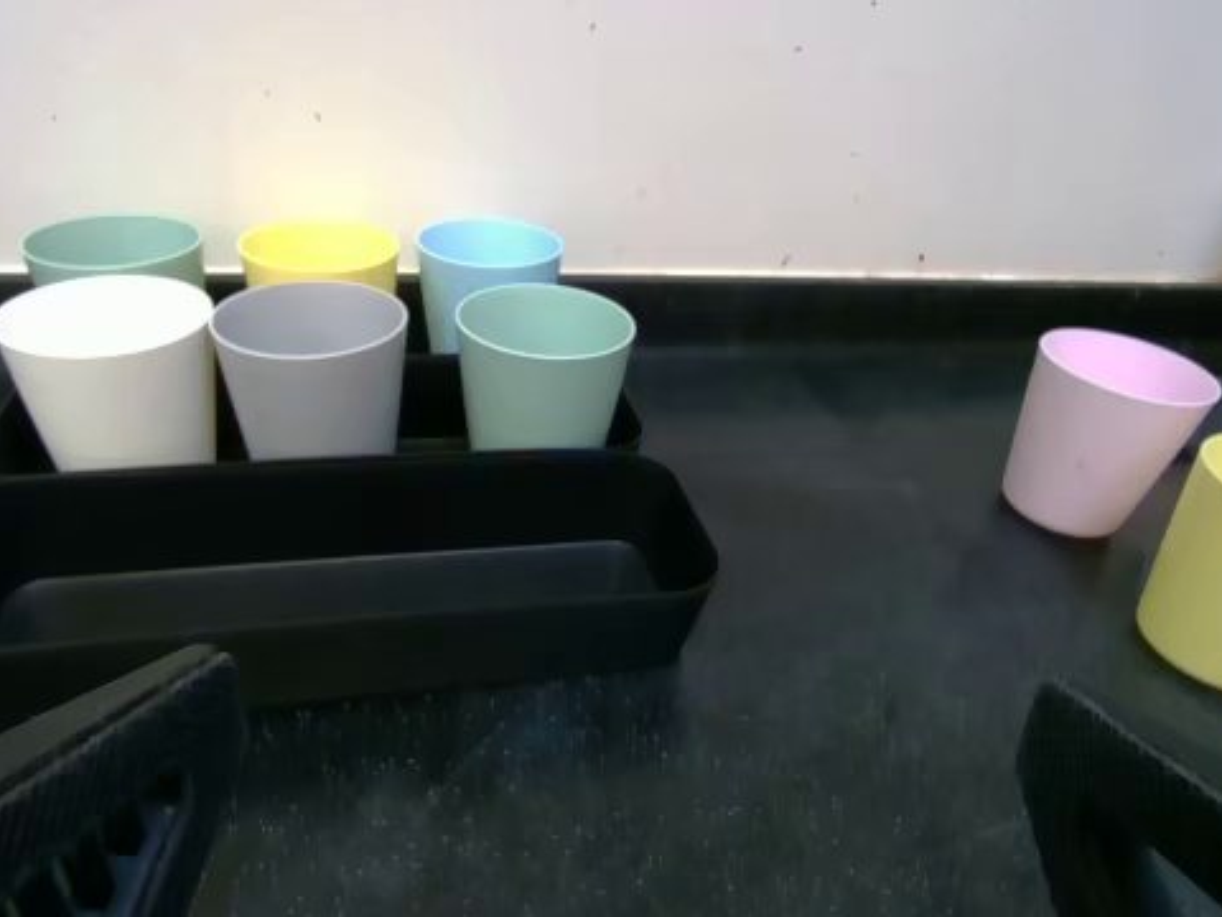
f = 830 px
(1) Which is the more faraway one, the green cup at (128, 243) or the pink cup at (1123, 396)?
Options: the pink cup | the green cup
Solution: the green cup
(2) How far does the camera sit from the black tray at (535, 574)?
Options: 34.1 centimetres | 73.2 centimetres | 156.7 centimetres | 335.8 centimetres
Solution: 34.1 centimetres
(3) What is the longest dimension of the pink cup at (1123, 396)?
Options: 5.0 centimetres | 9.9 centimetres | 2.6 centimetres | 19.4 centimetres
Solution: 9.9 centimetres
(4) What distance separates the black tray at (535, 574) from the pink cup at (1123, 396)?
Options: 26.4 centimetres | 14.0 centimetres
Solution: 26.4 centimetres
